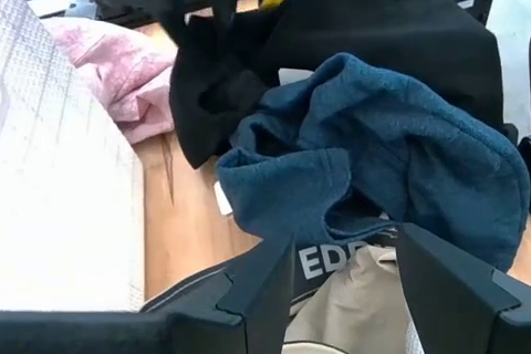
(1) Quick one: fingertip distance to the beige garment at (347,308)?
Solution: roughly 116mm
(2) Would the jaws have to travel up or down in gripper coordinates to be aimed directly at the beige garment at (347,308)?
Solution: down
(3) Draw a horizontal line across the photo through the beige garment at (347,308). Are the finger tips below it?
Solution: no
